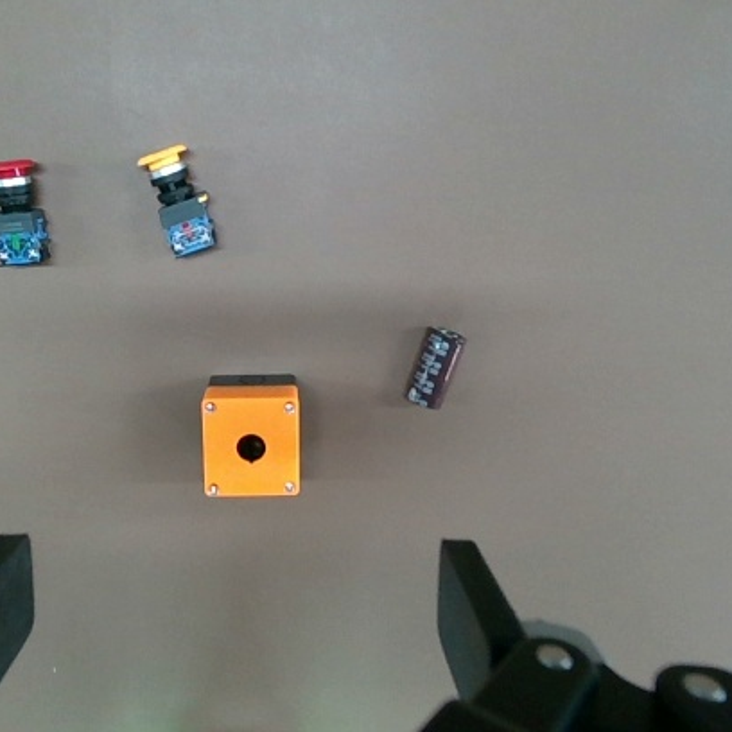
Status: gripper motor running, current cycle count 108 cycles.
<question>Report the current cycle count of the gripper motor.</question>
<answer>108 cycles</answer>
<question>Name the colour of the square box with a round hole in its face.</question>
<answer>Orange</answer>
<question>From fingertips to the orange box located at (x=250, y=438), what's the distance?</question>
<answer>14.6 inches</answer>
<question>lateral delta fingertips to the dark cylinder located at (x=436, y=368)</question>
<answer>5.2 inches to the right</answer>
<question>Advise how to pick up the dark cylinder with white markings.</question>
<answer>Grip gently across its narrow sides.</answer>
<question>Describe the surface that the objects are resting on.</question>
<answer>The objects are on a plain, smooth grey surface.</answer>
